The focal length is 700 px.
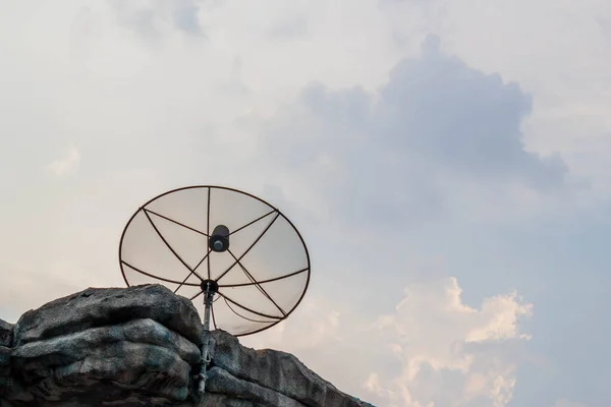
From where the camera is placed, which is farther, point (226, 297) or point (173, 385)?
point (226, 297)

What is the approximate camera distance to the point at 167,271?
12.2 meters

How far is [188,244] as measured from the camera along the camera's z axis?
12.2 m

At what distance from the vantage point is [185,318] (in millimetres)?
8953

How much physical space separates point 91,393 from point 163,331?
4.79 feet

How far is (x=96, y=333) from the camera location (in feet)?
28.2

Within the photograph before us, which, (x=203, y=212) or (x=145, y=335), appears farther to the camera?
(x=203, y=212)

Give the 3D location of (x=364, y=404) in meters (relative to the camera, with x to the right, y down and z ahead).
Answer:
(1.06, 3.64, 12.68)

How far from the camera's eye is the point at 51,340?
898 cm

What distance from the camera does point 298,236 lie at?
12289 mm

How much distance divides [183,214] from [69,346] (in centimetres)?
393

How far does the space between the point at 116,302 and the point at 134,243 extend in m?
3.50

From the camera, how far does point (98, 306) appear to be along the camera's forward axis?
883 centimetres

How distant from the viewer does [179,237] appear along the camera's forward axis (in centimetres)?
1226

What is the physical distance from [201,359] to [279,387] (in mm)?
1789

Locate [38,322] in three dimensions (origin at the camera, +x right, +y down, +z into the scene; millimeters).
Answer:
(-3578, 1588, 9367)

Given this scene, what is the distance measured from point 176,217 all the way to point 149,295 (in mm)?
3621

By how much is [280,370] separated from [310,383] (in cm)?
64

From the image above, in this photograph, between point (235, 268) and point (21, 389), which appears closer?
point (21, 389)

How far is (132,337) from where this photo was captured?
841 cm

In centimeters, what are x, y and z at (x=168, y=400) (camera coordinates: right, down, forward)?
(-179, 257, 914)
